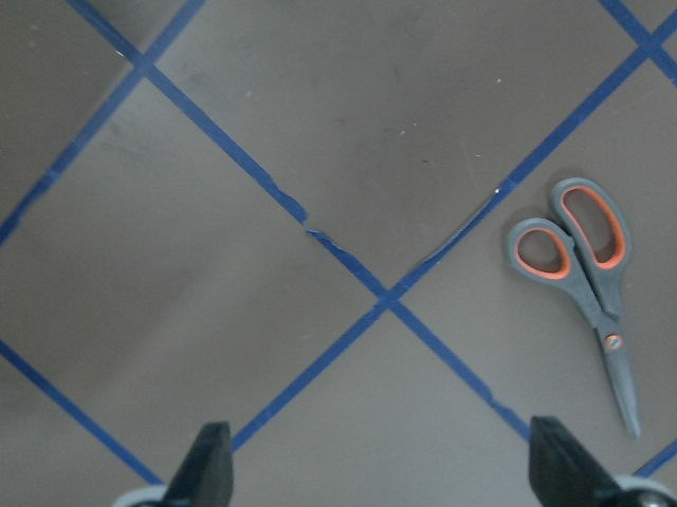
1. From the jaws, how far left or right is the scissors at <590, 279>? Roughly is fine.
The lateral offset of the scissors at <590, 279> from the gripper fingertips is 0.16 metres to the right.
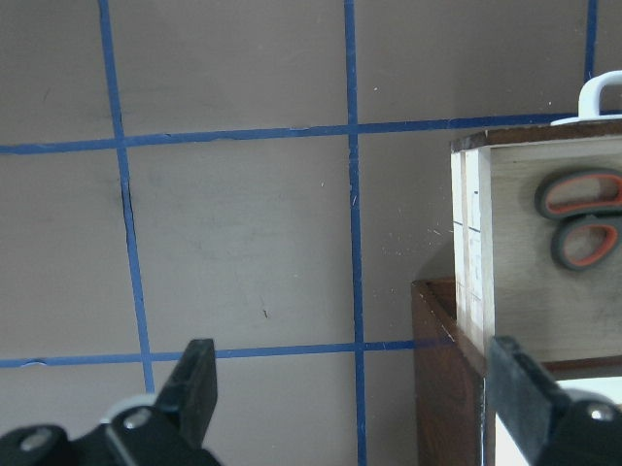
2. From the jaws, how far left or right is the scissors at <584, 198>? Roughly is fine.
The lateral offset of the scissors at <584, 198> from the gripper fingertips is 0.19 metres to the right.
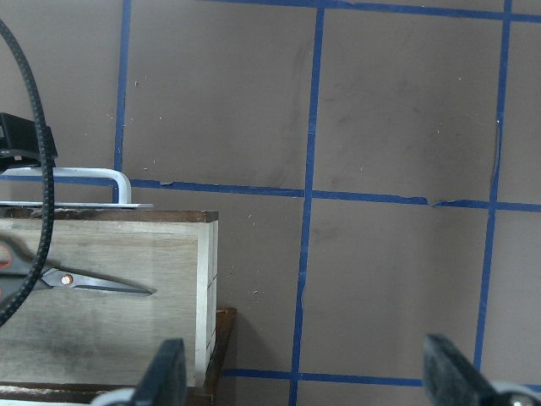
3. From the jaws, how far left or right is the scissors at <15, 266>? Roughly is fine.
The lateral offset of the scissors at <15, 266> from the gripper fingertips is 0.26 metres to the left.
